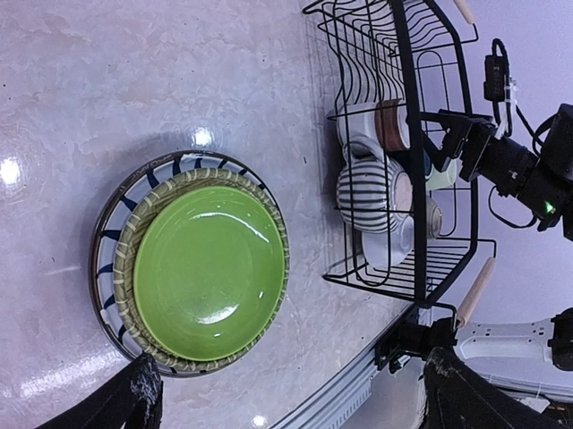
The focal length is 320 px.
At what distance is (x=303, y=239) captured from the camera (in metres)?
0.41

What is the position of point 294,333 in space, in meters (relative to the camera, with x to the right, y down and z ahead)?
(0.009, 0.156, 0.397)

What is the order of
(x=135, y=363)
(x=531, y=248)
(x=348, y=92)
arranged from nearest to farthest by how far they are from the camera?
(x=135, y=363), (x=348, y=92), (x=531, y=248)

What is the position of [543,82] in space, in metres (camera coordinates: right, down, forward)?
(0.540, -0.281, 0.472)

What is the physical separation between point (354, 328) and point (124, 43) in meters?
0.52

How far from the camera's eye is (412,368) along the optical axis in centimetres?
72.4

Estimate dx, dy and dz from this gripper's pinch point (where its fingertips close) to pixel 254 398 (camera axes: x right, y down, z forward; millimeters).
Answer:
(-42, 178, 256)

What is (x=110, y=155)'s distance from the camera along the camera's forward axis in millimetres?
232

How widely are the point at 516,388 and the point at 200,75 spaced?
38.90 inches

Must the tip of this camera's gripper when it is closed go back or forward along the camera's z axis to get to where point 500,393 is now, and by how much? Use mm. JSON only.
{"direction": "back", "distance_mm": 35}

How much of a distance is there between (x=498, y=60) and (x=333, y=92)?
24.3 centimetres

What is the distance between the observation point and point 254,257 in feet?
0.95

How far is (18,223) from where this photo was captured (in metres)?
0.18

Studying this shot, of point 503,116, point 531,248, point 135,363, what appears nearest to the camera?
point 135,363

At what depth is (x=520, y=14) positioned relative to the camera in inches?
18.06

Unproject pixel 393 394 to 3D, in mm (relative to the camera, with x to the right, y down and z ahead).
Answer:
(258, 437, 656)

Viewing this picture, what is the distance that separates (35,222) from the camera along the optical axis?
188 millimetres

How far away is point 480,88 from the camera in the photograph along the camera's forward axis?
0.58 metres

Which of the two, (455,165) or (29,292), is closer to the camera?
(29,292)

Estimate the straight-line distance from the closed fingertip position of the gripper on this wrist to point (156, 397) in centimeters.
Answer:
4.8

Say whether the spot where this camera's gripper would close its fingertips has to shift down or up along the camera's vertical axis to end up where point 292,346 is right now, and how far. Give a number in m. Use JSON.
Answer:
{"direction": "down", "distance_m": 0.123}

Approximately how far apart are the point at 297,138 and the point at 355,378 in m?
0.43

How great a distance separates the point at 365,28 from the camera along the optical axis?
1.688 feet

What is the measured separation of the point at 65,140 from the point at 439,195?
635 millimetres

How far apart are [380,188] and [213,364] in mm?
259

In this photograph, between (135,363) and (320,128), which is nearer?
(135,363)

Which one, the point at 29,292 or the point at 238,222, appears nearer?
the point at 29,292
